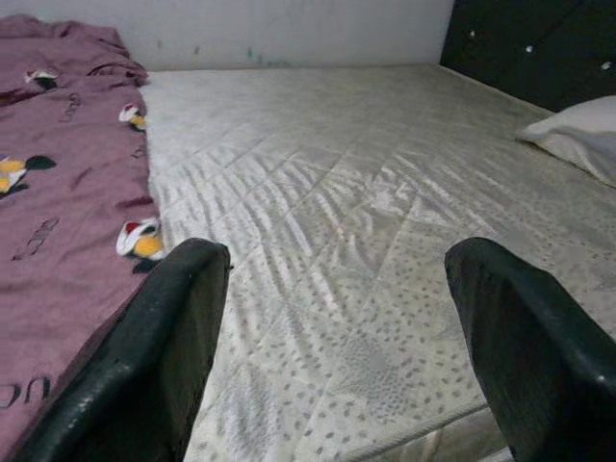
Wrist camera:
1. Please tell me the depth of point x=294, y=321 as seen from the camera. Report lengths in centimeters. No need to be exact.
50 cm
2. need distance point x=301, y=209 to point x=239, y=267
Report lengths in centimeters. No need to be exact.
19 cm
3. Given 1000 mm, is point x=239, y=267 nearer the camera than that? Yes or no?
yes
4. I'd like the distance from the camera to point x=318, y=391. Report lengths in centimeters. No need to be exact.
43 cm
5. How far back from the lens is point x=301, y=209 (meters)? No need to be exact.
0.71 m
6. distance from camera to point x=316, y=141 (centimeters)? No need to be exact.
95 cm
